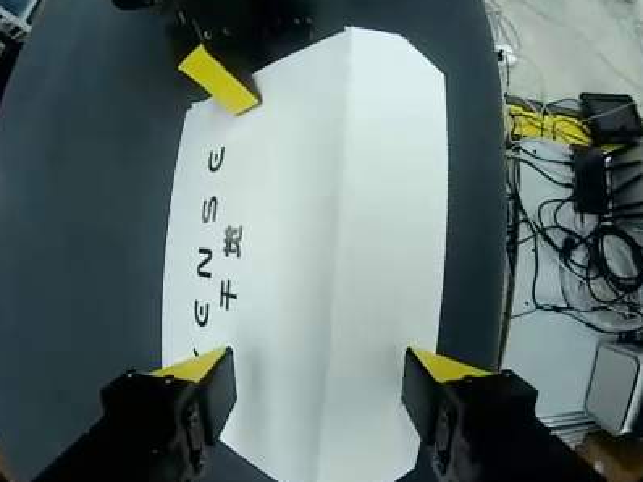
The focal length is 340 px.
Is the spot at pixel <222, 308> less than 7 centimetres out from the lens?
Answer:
Nope.
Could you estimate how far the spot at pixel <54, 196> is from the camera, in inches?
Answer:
11.4 inches.
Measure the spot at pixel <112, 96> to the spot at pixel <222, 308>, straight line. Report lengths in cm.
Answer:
27.8 centimetres.
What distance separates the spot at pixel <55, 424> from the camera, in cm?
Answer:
27.7 centimetres.
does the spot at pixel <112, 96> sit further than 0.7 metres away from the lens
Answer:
Nope.
